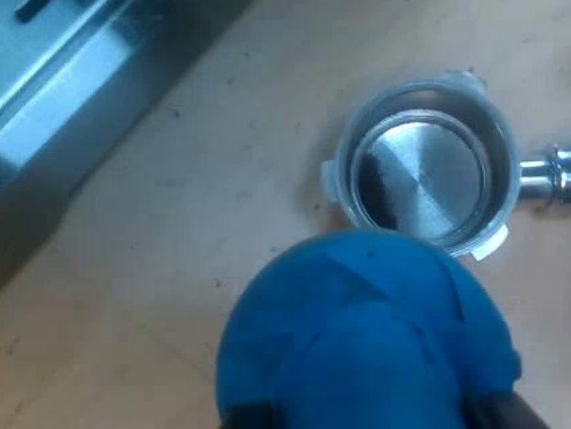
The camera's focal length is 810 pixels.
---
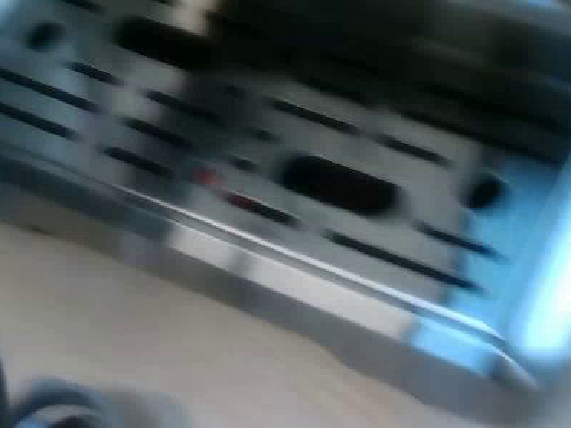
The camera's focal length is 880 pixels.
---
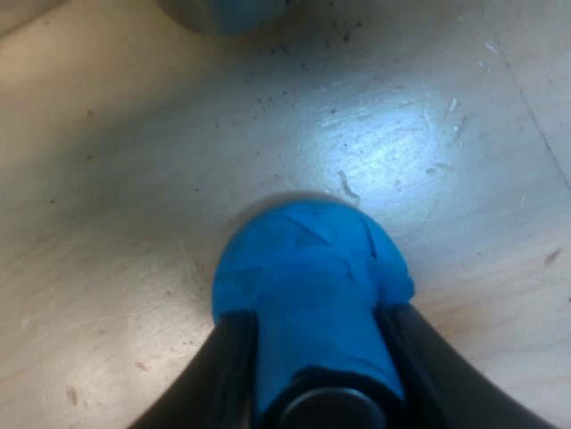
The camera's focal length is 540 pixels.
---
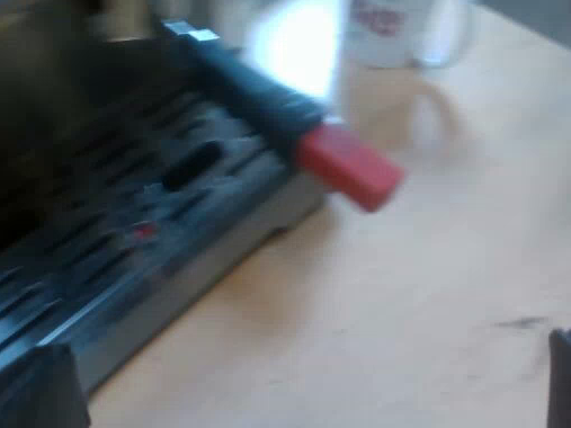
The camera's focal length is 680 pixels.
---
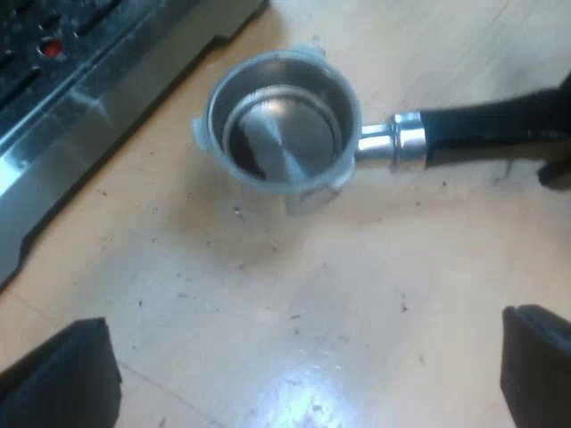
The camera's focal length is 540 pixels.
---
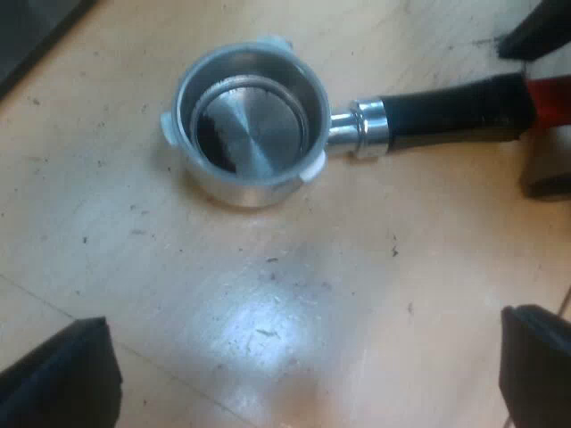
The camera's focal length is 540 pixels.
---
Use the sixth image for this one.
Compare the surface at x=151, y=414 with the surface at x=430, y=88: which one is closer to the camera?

surface at x=151, y=414

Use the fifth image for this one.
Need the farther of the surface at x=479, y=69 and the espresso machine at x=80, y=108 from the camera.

surface at x=479, y=69

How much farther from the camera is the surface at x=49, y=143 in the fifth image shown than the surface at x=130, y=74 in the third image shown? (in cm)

10.7

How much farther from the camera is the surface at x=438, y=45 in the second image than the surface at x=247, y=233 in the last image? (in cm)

13.7

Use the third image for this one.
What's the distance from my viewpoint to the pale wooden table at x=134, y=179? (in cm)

13.6

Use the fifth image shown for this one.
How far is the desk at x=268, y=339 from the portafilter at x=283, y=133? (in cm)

10.0

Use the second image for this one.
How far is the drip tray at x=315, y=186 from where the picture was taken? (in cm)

35.9

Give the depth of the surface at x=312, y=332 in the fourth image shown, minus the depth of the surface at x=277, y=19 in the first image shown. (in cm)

10.8

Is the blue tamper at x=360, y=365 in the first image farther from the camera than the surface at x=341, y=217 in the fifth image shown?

No.

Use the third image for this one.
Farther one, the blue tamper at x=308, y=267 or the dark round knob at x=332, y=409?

blue tamper

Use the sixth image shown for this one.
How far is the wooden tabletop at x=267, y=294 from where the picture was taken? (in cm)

22.7

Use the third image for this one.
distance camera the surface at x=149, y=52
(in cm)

13.0

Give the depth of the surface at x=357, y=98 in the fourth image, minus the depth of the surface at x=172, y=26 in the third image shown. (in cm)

44.4

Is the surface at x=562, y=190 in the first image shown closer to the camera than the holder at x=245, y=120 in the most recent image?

No.

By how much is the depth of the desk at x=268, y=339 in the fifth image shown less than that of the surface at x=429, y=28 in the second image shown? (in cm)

10.4

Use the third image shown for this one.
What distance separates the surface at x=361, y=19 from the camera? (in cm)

13.2

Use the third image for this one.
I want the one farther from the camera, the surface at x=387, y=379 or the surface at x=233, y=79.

surface at x=233, y=79

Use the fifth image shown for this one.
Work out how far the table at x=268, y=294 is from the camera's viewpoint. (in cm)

27.1

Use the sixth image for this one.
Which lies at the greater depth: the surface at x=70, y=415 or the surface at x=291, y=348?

surface at x=291, y=348

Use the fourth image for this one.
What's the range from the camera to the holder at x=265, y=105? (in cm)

31.6

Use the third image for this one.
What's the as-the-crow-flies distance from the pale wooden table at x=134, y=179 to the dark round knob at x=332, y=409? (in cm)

8.1

